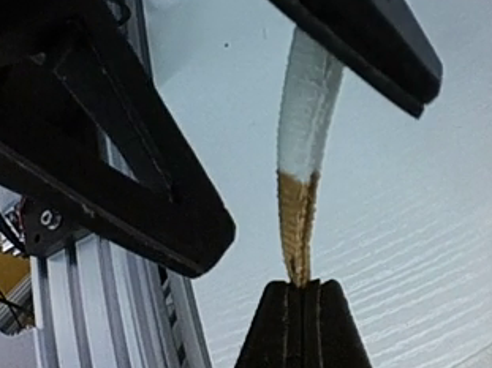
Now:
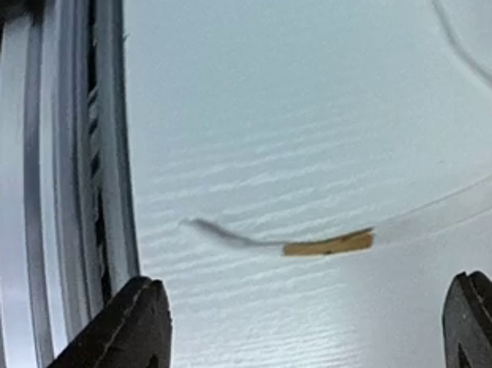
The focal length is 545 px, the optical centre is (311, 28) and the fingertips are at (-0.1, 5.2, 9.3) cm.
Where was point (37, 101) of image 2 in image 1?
[118, 306]
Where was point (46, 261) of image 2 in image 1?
out of view
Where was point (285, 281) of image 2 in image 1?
out of view
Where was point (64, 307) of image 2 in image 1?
out of view
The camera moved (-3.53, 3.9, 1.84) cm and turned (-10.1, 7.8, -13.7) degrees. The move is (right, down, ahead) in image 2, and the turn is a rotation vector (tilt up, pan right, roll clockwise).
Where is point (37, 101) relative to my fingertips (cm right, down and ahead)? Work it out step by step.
Match in image 1: (118, 306)
Lens distortion: too large to triangulate
Depth ≈ 24.0 cm
Right of the camera ≈ -13.3 cm
Down from the camera ≈ 3.6 cm
Offset = (right, down, depth) - fingertips = (-13.3, 3.6, 24.0) - (-0.1, 5.2, 9.3) = (-13.2, -1.6, 14.7) cm
Would closing now pinch that exact spot? no
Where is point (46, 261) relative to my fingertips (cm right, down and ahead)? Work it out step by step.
Match in image 1: out of view, so can't triangulate
Depth ≈ 20.1 cm
Right of the camera ≈ -11.4 cm
Down from the camera ≈ 10.1 cm
Offset = (right, down, depth) - fingertips = (-11.4, 10.1, 20.1) - (-0.1, 5.2, 9.3) = (-11.3, 4.9, 10.8) cm
Would closing now pinch that exact spot? no
